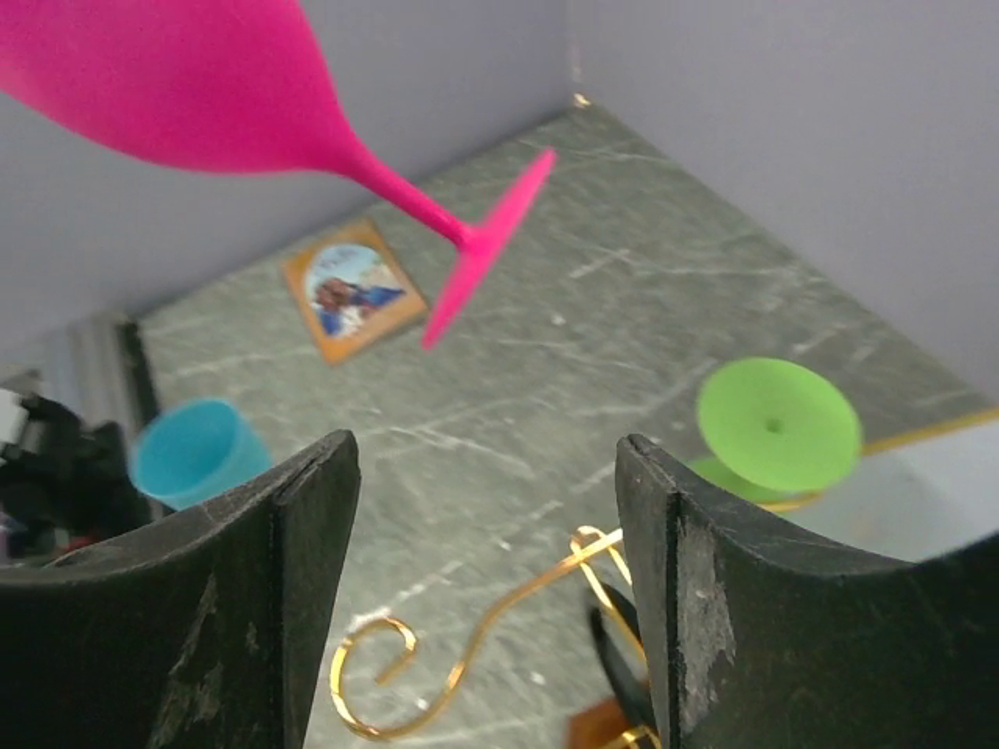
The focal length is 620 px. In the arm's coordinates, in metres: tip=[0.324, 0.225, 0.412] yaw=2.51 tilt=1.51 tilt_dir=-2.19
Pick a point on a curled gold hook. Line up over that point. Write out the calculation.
Curled gold hook: pixel (386, 623)
Going straight down, the gripper lands at: (588, 694)
Gap right in the picture ~ -0.165 m
Gap up in the picture ~ 0.055 m
Picture right, in the arm's axes = (cos(yaw), sin(yaw)) = (cos(2.51), sin(2.51)) = (-0.807, 0.590)
Picture up, in the arm's axes = (-sin(yaw), cos(yaw)) = (-0.590, -0.807)
Move = gap right * picture right + gap up * picture up = -0.165 * (-0.807, 0.590) + 0.055 * (-0.590, -0.807) = (0.101, -0.142) m
Target = tip + move = (0.324, 0.225) + (0.101, -0.142) = (0.425, 0.083) m
Length of the move = sqrt(0.101**2 + (-0.142)**2) = 0.174 m
Lined up to begin with (within 0.02 m)? 0.174 >= 0.02, so no
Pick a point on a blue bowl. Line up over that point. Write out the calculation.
Blue bowl: pixel (199, 451)
Going straight down, the gripper lands at: (588, 694)
Gap right in the picture ~ -0.297 m
Gap up in the picture ~ 0.162 m
Picture right, in the arm's axes = (cos(yaw), sin(yaw)) = (cos(2.51), sin(2.51)) = (-0.807, 0.590)
Picture up, in the arm's axes = (-sin(yaw), cos(yaw)) = (-0.590, -0.807)
Move = gap right * picture right + gap up * picture up = -0.297 * (-0.807, 0.590) + 0.162 * (-0.590, -0.807) = (0.144, -0.306) m
Target = tip + move = (0.324, 0.225) + (0.144, -0.306) = (0.468, -0.081) m
Length of the move = sqrt(0.144**2 + (-0.306)**2) = 0.338 m
Lined up to begin with (within 0.02 m)? 0.338 >= 0.02, so no
